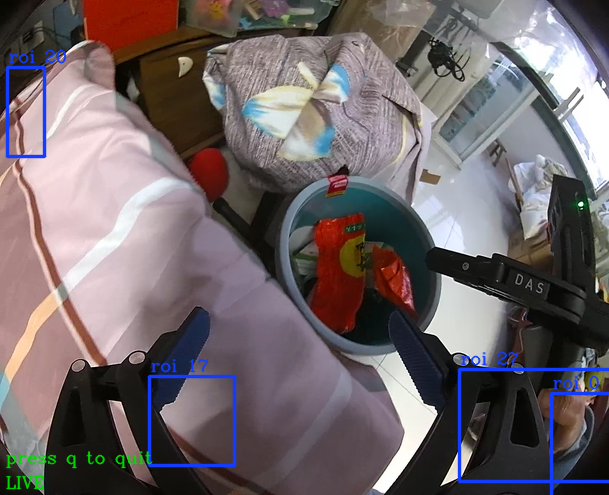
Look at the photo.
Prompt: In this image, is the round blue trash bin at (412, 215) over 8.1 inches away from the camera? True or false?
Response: True.

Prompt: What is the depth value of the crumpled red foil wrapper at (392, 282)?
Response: ~10.0 inches.

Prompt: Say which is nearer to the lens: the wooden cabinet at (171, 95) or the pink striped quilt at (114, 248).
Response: The pink striped quilt.

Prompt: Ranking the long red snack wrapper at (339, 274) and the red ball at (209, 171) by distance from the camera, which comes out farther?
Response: The red ball.

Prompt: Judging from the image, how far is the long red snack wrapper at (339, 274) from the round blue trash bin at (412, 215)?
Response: ~5.6 inches.

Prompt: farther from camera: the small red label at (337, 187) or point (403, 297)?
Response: The small red label at (337, 187).

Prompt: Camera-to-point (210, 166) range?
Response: ~24.1 inches.

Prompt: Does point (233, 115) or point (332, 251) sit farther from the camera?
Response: Point (332, 251).

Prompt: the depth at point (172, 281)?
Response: ~5.1 inches.

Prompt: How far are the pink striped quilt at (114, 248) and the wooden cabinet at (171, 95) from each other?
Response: ~17.1 inches.

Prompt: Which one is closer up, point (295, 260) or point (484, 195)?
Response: Point (295, 260).

